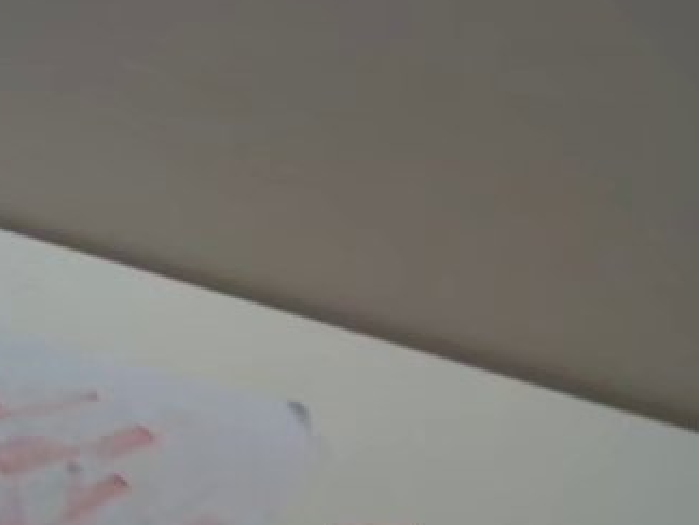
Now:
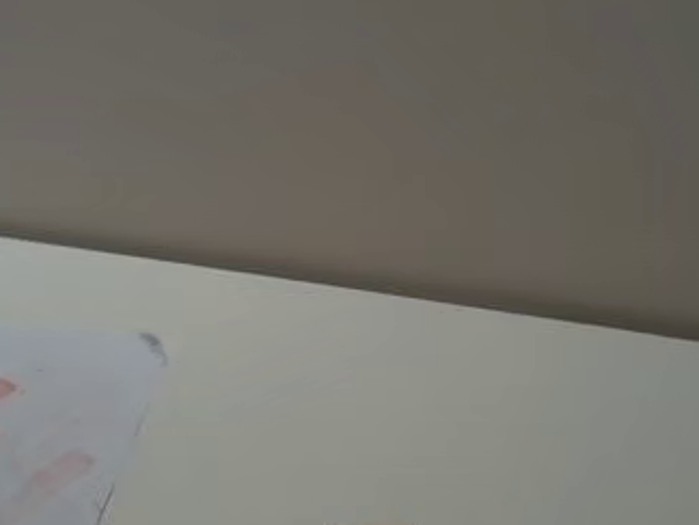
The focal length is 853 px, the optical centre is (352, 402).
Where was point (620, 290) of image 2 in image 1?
out of view
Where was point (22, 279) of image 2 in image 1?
[171, 322]
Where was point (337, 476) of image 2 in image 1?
out of view
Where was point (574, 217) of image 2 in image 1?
out of view
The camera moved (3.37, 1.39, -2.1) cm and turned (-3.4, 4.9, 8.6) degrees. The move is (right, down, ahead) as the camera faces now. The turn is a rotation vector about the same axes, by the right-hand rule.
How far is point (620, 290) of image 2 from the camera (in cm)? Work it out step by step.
Match in image 1: out of view, so can't triangulate
Depth ~ 37.5 cm
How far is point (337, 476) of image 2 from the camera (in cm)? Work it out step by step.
Match in image 1: out of view, so can't triangulate
Depth ~ 31.6 cm
